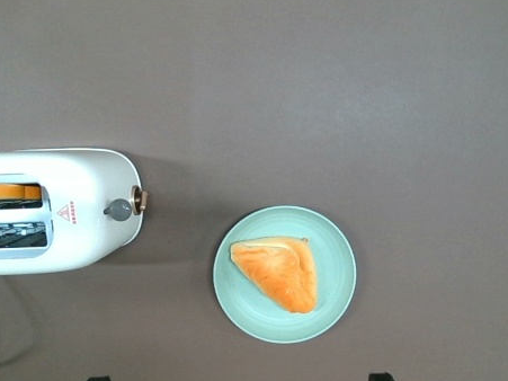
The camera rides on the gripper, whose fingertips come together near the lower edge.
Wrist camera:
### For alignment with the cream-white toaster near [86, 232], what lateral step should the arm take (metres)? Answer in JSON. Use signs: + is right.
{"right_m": -0.187}

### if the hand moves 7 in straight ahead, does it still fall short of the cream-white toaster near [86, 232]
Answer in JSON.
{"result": true}

